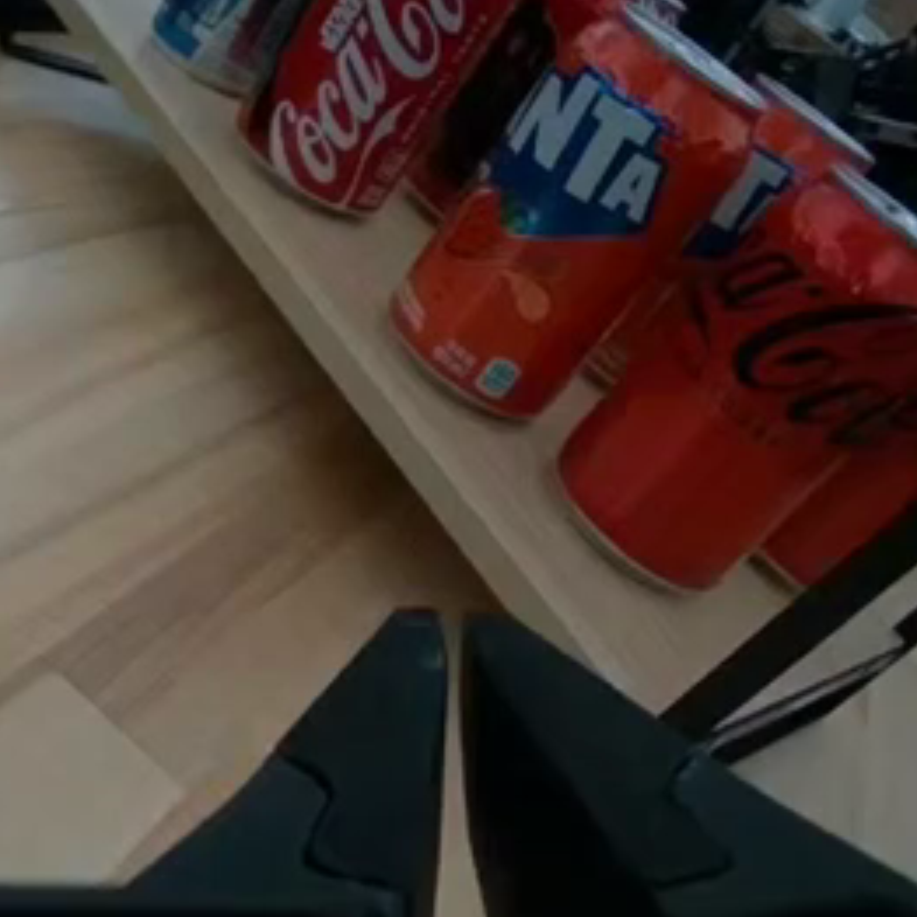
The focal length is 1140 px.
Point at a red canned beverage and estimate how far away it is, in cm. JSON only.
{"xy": [621, 145], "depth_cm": 31.3}
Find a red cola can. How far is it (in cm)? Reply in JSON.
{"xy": [810, 334], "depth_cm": 29.6}
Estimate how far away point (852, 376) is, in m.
0.30
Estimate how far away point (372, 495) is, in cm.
38.2
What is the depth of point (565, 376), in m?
0.36
